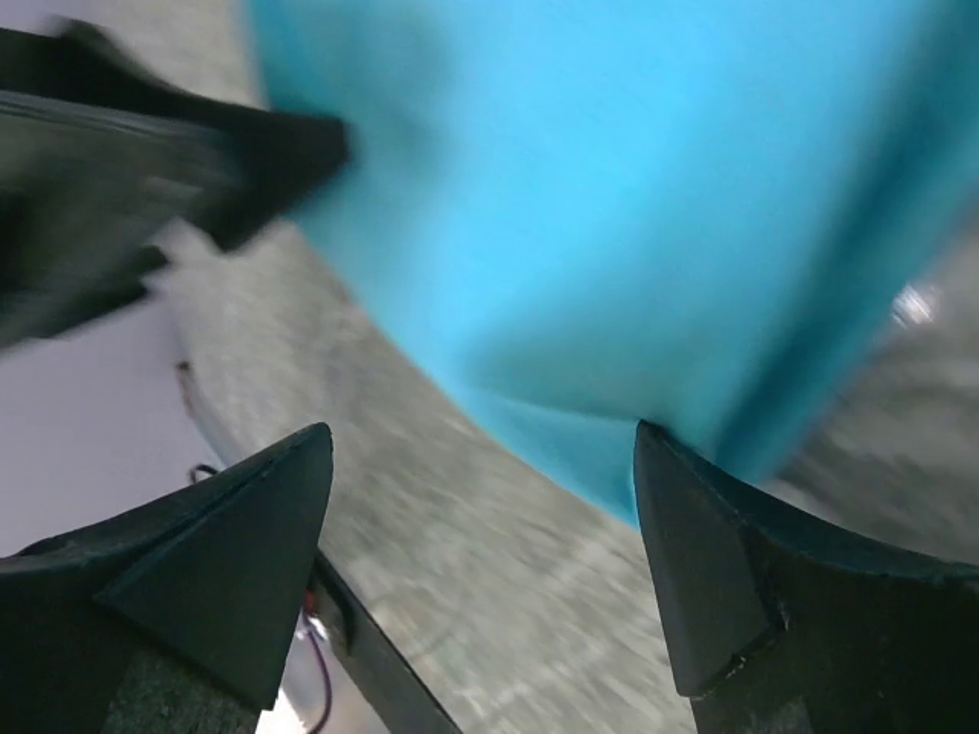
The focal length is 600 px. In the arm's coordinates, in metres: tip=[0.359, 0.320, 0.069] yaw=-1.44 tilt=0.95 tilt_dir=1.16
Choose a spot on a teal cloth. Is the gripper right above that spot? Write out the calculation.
Teal cloth: at (614, 213)
Spot straight below the gripper: (582, 394)
Gap right in the image ≈ 0.007 m
Gap up in the image ≈ 0.052 m
Image right, in the arm's axes = (cos(yaw), sin(yaw)) = (cos(-1.44), sin(-1.44)) = (0.130, -0.991)
Image up, in the arm's axes = (-sin(yaw), cos(yaw)) = (0.991, 0.130)
Move = gap right × image right + gap up × image up = 0.007 × (0.130, -0.991) + 0.052 × (0.991, 0.130) = (0.052, 0.000) m
New position = tip + move = (0.359, 0.320) + (0.052, 0.000) = (0.411, 0.320) m
Distance to move = √(0.052² + 0.000²) = 0.052 m
Lined up (within 0.02 m)? 0.052 ≥ 0.02, so no
